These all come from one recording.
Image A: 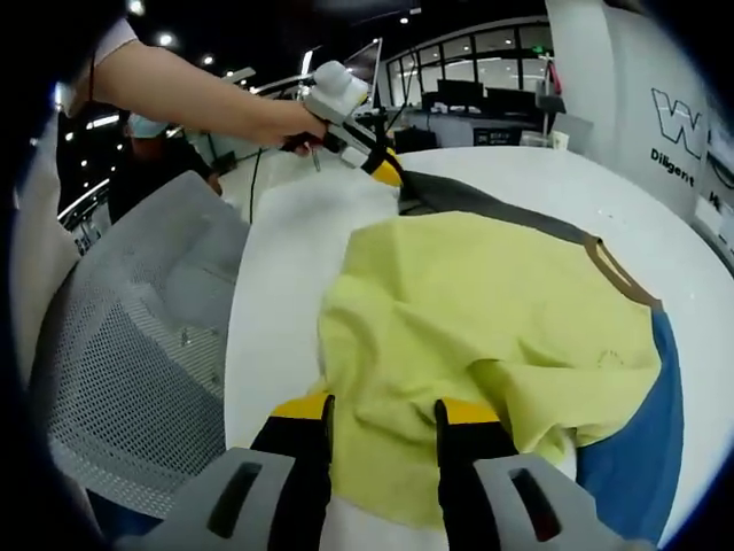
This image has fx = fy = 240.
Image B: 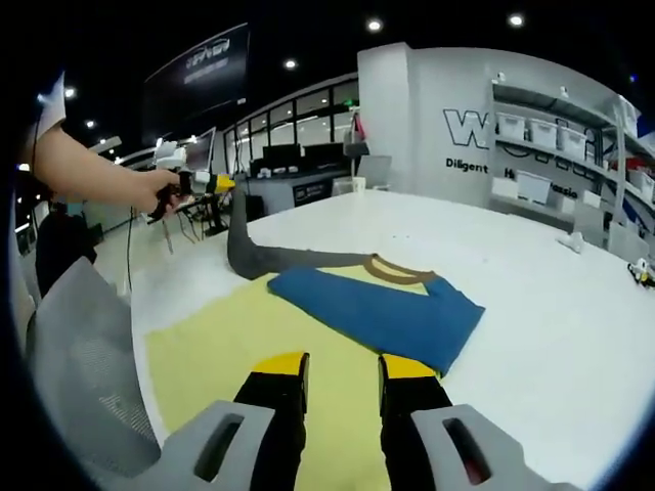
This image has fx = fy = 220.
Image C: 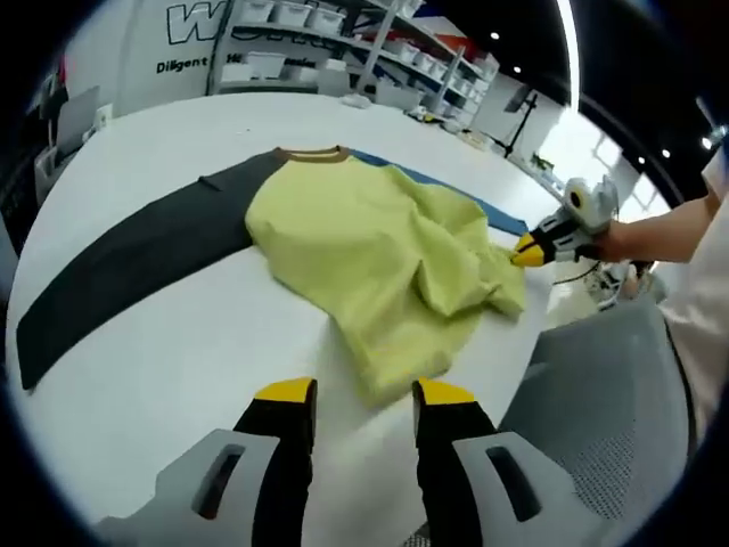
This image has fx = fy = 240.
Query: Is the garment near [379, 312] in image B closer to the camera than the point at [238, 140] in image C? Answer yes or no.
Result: Yes
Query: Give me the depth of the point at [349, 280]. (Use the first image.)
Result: 19.1 centimeters
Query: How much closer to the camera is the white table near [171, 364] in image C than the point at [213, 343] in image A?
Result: 8.4 centimeters
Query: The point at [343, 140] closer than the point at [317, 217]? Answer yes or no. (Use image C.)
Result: No
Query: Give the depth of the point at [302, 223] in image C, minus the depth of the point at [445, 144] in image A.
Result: -187.0 centimeters
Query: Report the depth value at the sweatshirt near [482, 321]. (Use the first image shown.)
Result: 17.2 centimeters
